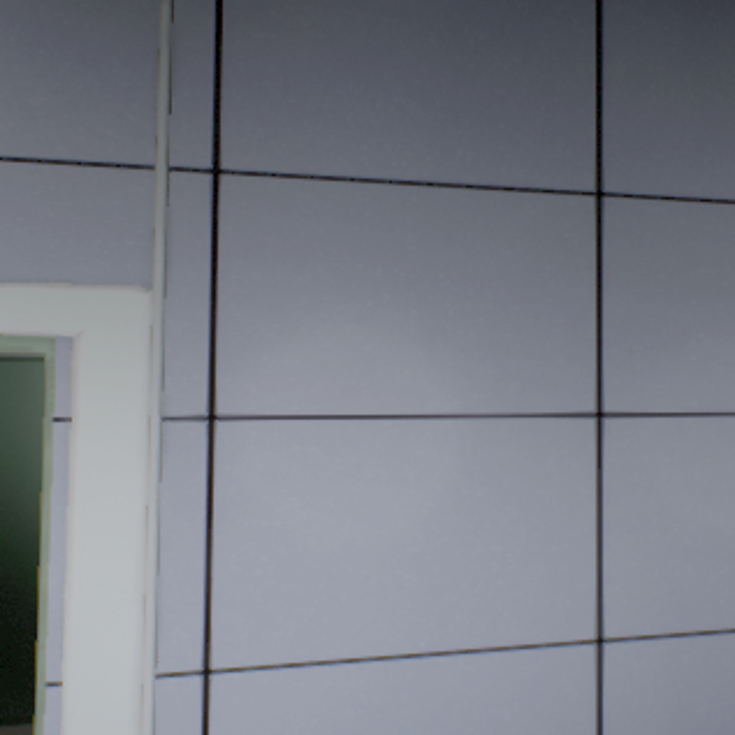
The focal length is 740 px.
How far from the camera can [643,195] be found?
5.24 ft

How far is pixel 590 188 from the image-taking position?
1.58 m

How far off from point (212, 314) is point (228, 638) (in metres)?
0.63

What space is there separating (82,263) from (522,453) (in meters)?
0.96

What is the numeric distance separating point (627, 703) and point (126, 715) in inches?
40.3

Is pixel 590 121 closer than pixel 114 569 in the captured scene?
No

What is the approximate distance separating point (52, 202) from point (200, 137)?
0.99ft

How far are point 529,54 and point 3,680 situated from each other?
4.52 m

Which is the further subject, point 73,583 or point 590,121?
point 590,121

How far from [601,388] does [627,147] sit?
21.4 inches

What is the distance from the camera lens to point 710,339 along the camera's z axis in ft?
5.30

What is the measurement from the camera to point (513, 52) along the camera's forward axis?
5.13 feet

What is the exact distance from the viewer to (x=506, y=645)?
156cm

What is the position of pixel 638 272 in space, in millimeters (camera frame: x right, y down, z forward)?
(610, -214, 1596)

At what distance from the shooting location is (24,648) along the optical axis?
178 inches

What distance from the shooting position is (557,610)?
5.16ft

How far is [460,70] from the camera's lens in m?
1.55

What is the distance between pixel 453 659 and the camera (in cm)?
155

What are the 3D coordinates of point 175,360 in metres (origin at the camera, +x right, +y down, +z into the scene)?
(-0.37, -0.02, 1.49)

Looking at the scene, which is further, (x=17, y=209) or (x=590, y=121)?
(x=590, y=121)

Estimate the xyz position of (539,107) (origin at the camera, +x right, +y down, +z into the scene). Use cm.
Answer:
(38, -57, 157)
